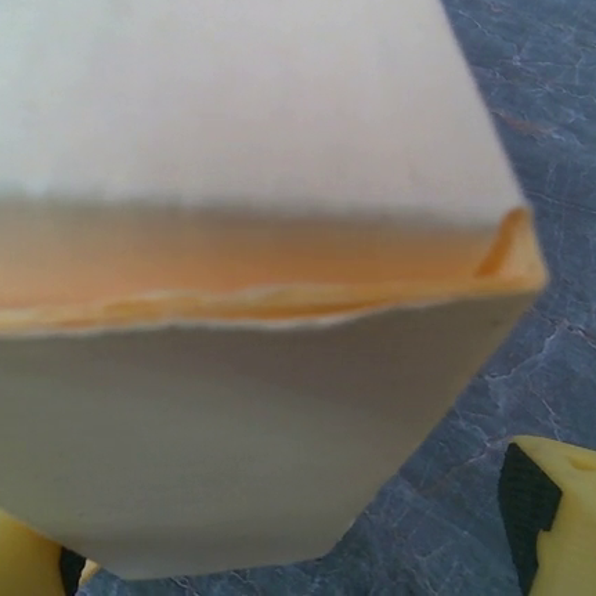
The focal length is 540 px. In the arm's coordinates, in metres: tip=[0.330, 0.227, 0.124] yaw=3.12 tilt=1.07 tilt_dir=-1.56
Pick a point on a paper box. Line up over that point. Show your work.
Paper box: at (168, 98)
Spot straight below the gripper: (299, 462)
Gap right in the picture ≈ -0.008 m
Gap up in the picture ≈ 0.012 m
Picture right, in the arm's axes = (cos(yaw), sin(yaw)) = (cos(3.12), sin(3.12)) = (-1.000, 0.022)
Picture up, in the arm's axes = (-sin(yaw), cos(yaw)) = (-0.022, -1.000)
Move = gap right × picture right + gap up × picture up = -0.008 × (-1.000, 0.022) + 0.012 × (-0.022, -1.000) = (0.008, -0.012) m
Goal = tip + move = (0.330, 0.227) + (0.008, -0.012) = (0.338, 0.215) m
Length of the move = √(0.008² + (-0.012)²) = 0.014 m
Lined up already (within 0.02 m)? 0.014 < 0.02, so yes
